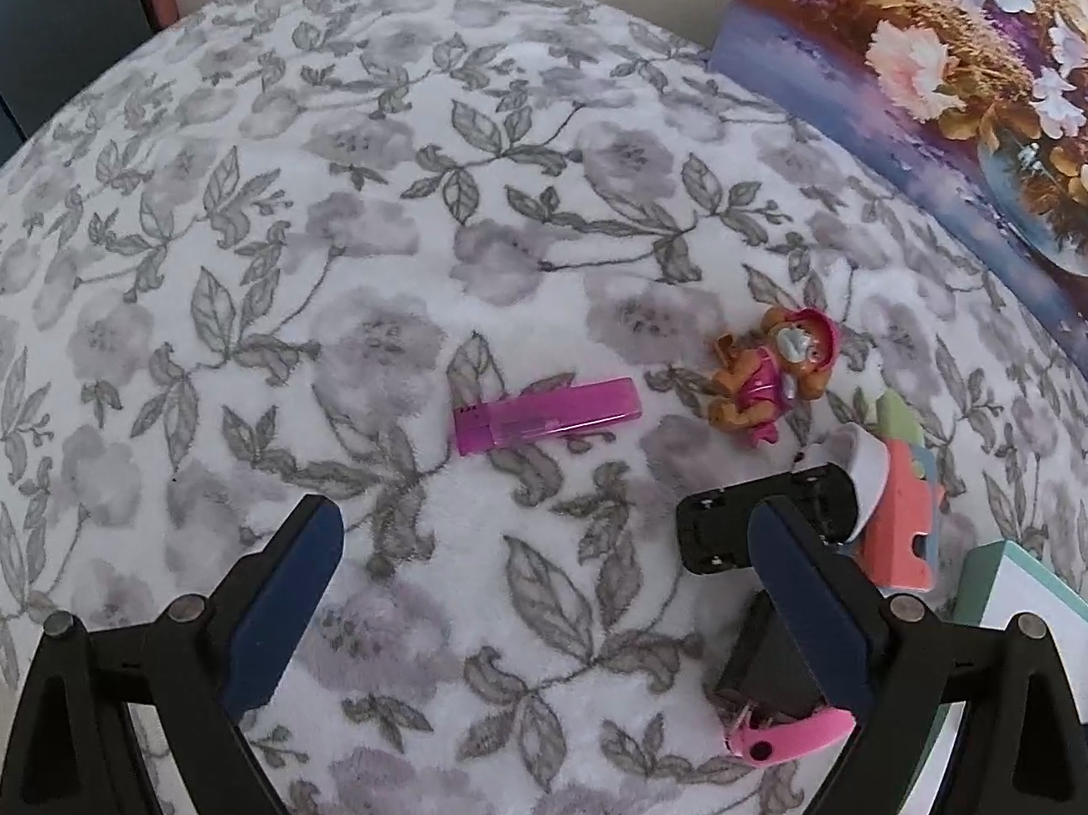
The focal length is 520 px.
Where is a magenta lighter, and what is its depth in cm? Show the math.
Pixel: (547, 417)
Edge pixels: (452, 431), (639, 398)
Size in pixels = sqrt((639 - 452)^2 + (431 - 398)^2) = 190 px
True size ≈ 8.2 cm
Depth = focal length * true size / size in pixels = 520 * 8.2 / 190 = 22.4 cm
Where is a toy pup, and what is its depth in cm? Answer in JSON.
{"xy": [776, 373], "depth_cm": 22.0}
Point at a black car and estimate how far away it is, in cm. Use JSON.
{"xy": [719, 527], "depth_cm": 18.8}
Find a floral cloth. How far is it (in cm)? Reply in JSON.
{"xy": [294, 252], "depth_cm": 24.9}
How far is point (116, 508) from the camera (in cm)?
17.8
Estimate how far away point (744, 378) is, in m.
0.217
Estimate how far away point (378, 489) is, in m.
0.202
